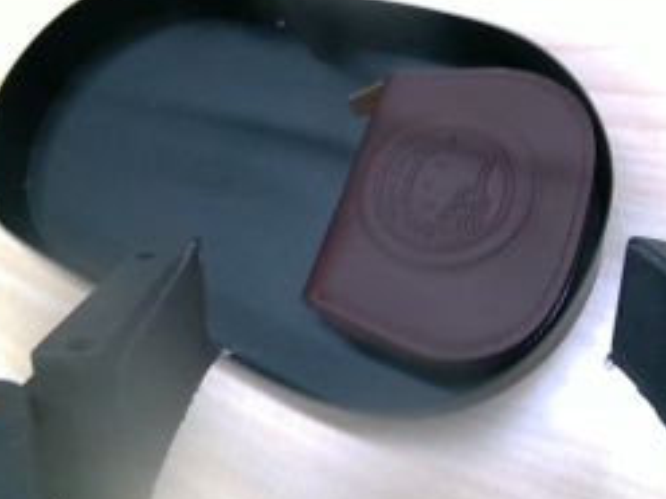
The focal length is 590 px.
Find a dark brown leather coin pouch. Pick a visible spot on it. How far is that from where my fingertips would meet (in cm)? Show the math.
Where the fingertips would meet: at (405, 269), depth ≈ 11.2 cm
Dark brown leather coin pouch: at (471, 207), depth ≈ 19.3 cm
Ahead = object depth - fingertip depth = 19.3 - 11.2 = 8.1 cm
Right of the fingertips ≈ 2.8 cm
Down from the fingertips ≈ -1.6 cm
Total distance = √(ahead² + right² + down²) = √(8.1² + 2.8² + (-1.6)²) = 8.7 cm
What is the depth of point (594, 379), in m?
0.191
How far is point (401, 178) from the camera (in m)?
0.205
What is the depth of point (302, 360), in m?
0.222
